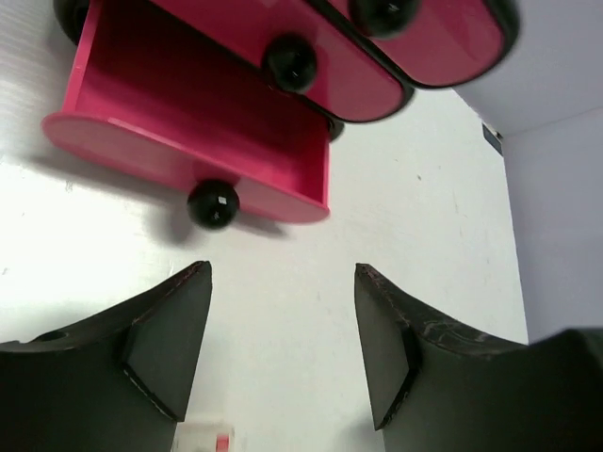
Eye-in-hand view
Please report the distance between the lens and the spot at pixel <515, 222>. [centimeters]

78.6 centimeters.

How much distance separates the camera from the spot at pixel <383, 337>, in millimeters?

98 millimeters.

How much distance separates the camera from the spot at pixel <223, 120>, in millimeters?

261 millimeters.

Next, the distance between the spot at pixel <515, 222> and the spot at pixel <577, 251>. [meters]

0.124 meters.

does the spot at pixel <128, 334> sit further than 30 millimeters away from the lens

Yes.

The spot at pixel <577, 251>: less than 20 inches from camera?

No.

